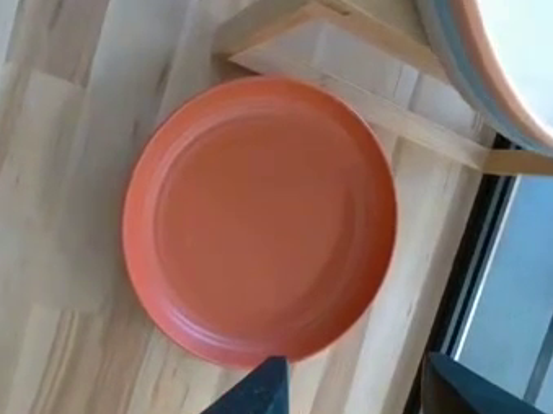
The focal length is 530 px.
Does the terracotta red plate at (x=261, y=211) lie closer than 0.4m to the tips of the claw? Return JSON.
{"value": true}

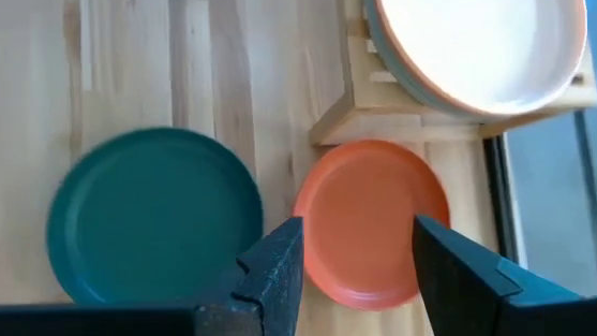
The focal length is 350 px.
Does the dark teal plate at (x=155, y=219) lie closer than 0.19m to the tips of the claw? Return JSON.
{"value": false}

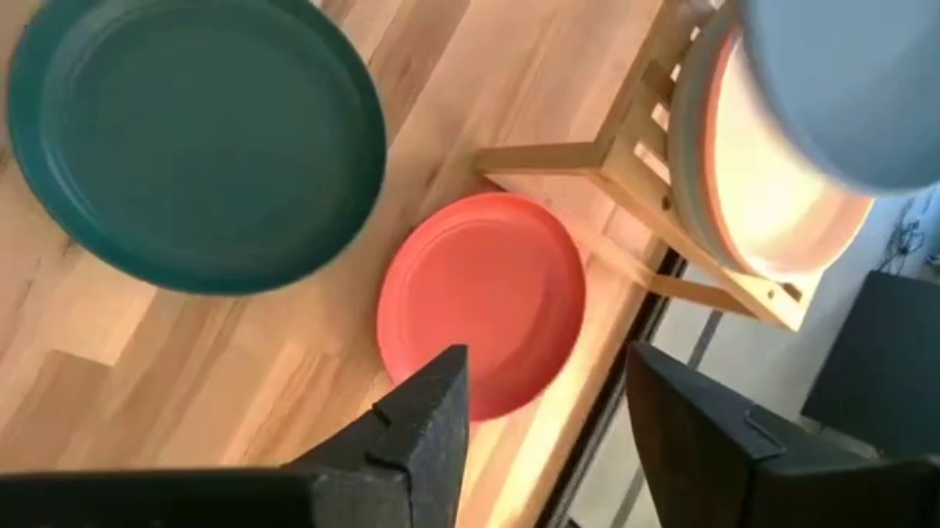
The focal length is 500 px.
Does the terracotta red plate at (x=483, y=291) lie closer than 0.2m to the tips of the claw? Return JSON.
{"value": false}

